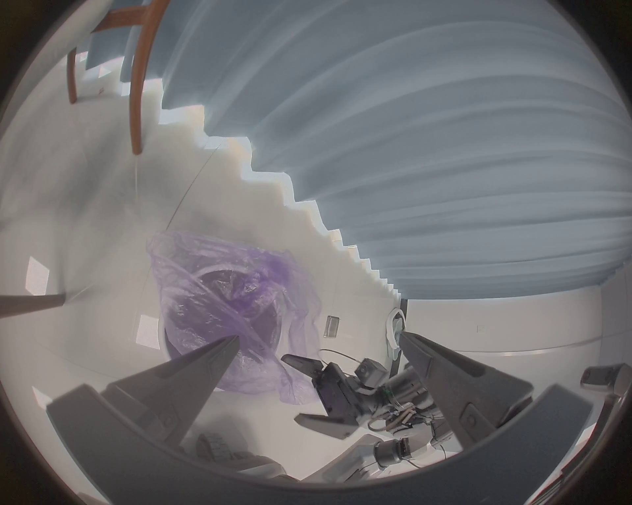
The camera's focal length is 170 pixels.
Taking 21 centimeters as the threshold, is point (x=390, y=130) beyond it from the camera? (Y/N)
Y

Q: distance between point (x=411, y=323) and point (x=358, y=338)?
107.5 centimeters

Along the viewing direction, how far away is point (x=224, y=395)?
39.2 centimeters

